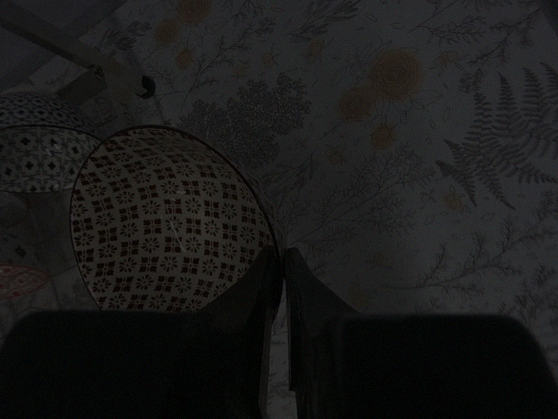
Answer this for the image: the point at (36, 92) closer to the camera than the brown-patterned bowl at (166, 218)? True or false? False
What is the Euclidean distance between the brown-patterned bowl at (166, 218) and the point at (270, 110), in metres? It's about 0.180 m.
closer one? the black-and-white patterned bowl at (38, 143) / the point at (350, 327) Should be the point at (350, 327).
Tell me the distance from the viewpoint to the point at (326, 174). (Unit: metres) Roughly 0.318 m.
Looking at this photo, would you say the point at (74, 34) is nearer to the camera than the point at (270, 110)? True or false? False
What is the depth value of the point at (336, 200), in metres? Depth: 0.316 m.
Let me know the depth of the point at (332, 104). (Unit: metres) 0.318 m or so.
